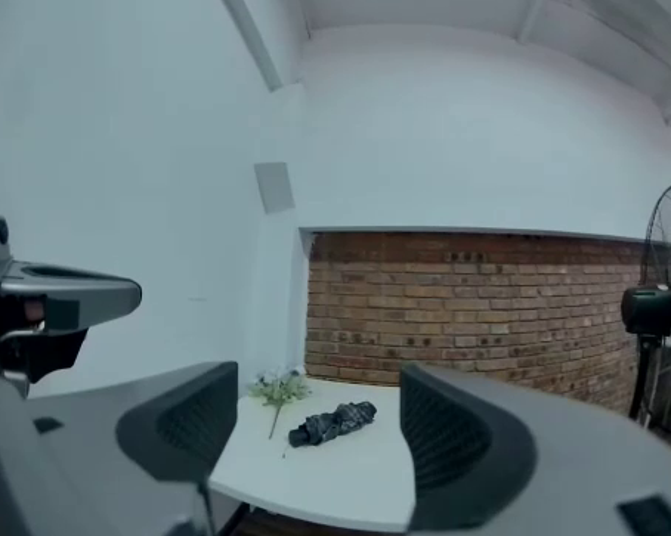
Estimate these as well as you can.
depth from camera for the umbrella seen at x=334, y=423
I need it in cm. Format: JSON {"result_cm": 47.7}
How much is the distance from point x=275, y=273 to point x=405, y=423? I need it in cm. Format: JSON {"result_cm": 90.6}
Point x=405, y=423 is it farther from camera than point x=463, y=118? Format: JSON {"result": false}
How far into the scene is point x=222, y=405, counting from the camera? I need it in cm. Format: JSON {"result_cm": 7.4}
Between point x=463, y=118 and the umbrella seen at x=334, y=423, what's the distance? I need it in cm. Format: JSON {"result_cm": 145.7}
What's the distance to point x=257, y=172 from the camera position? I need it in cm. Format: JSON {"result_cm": 86.8}
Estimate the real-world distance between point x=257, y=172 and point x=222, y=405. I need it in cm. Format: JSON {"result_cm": 96.5}
